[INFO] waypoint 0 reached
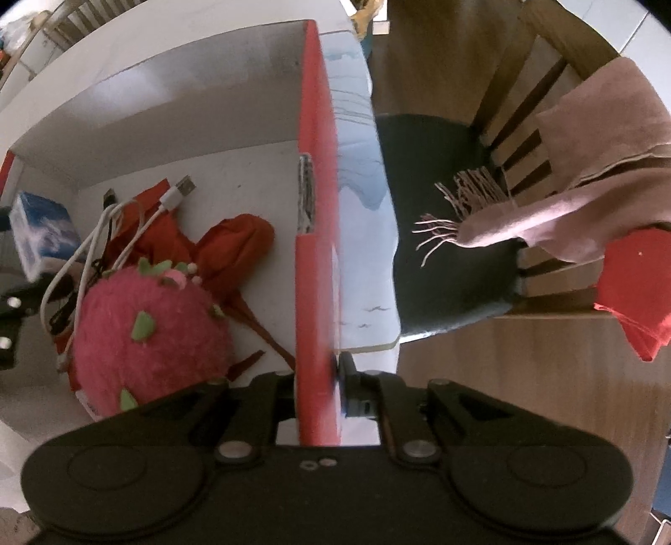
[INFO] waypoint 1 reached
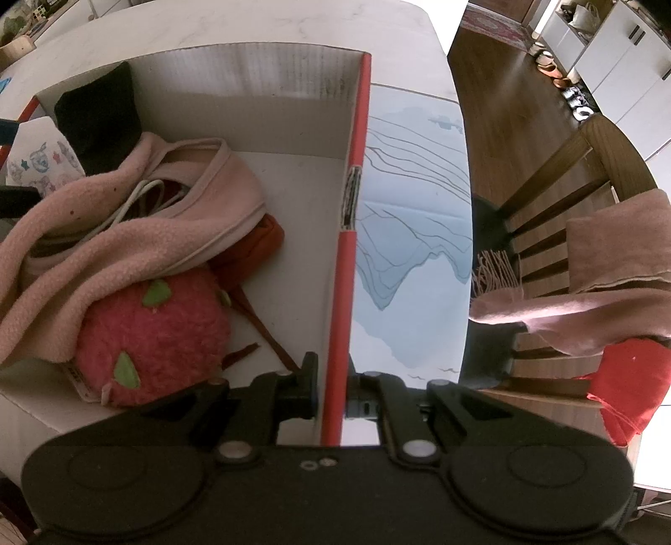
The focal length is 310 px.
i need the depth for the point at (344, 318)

9.3 cm

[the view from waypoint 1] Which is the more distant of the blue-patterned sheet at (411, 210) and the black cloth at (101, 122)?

the blue-patterned sheet

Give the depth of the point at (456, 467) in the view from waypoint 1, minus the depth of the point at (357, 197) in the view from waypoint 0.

-15.8 cm

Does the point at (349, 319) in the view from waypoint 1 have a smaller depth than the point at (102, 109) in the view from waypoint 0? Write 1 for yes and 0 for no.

1

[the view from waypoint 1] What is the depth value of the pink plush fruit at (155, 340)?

12.2 cm

